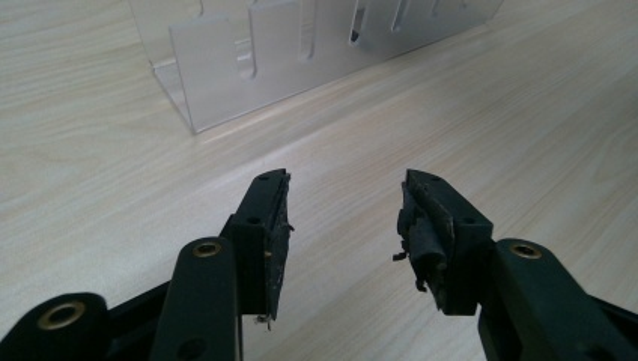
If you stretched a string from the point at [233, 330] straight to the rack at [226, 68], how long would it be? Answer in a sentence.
The distance from the point at [233, 330] to the rack at [226, 68] is 14.6 cm.

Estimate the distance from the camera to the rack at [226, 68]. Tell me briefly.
The depth of the rack at [226, 68] is 16.7 cm.

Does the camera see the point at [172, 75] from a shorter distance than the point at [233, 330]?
no

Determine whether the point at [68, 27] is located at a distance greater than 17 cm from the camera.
yes

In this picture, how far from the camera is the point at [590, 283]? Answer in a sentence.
In camera coordinates, the point at [590, 283] has a depth of 18.3 cm.

